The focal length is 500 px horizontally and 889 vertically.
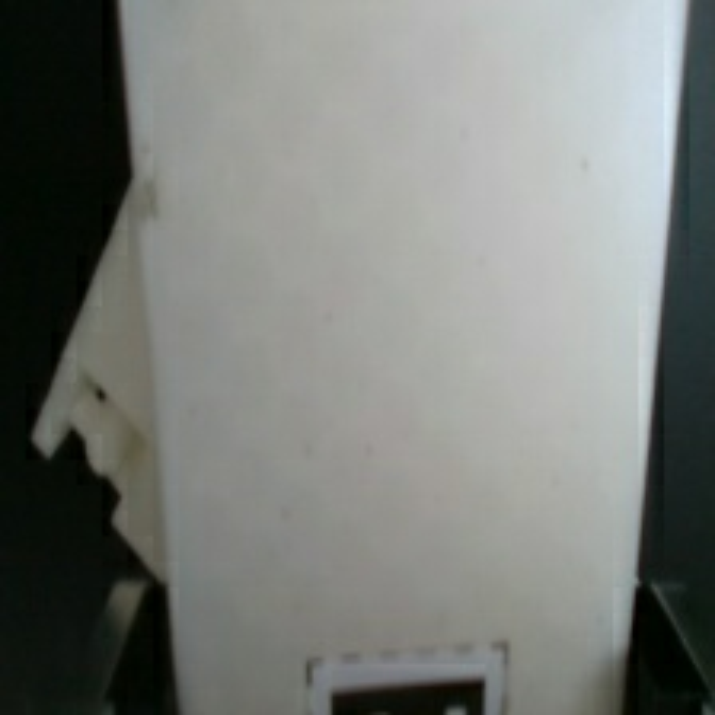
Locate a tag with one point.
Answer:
[406, 678]

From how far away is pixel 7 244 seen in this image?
0.20 meters

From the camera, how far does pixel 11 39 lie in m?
0.19

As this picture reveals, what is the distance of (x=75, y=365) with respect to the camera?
0.09 metres
